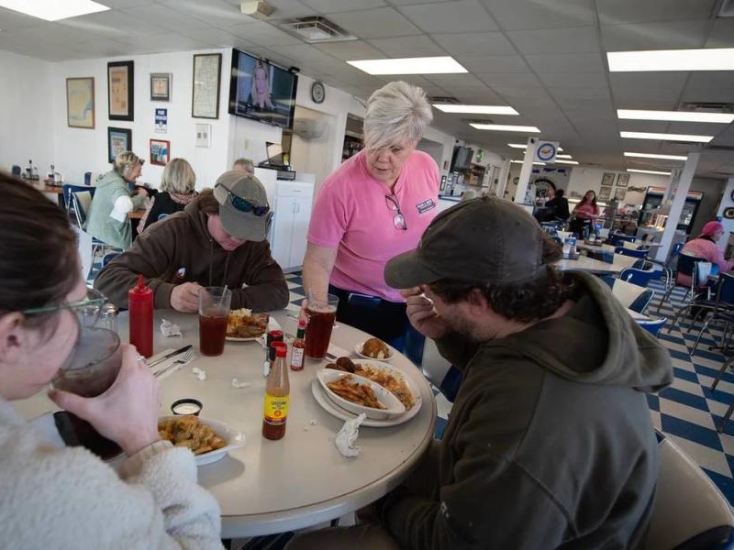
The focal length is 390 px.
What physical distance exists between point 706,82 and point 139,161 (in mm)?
6123

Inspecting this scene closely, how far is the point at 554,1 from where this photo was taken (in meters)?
2.73

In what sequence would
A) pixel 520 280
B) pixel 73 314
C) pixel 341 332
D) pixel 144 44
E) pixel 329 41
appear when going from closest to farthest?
pixel 73 314 → pixel 520 280 → pixel 341 332 → pixel 329 41 → pixel 144 44

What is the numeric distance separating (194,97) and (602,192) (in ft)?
48.6

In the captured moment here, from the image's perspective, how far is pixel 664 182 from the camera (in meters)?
14.0

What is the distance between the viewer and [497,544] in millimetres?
689

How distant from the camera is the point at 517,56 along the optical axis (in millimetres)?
3934

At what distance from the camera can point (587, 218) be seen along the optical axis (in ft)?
27.5

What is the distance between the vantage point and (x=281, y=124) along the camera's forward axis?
19.6 ft

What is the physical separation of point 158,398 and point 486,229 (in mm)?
731

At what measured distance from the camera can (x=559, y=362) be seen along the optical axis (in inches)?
28.7

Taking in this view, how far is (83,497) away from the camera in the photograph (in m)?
0.50

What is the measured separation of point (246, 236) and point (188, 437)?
926 mm

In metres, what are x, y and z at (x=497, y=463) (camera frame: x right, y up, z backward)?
(0.24, -0.34, -0.69)

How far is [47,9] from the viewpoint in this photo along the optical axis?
498 centimetres

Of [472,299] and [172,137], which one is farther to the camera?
[172,137]

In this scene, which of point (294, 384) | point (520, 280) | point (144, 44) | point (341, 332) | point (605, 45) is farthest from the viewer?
point (144, 44)

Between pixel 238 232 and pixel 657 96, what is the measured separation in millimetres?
5429

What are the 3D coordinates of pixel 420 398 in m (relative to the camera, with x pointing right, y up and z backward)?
(0.16, -0.37, -1.17)

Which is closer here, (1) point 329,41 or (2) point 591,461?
(2) point 591,461

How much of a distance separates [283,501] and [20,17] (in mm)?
7294

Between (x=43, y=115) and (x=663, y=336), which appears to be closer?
(x=663, y=336)

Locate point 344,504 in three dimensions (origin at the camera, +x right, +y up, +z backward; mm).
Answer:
(-42, -457, -789)
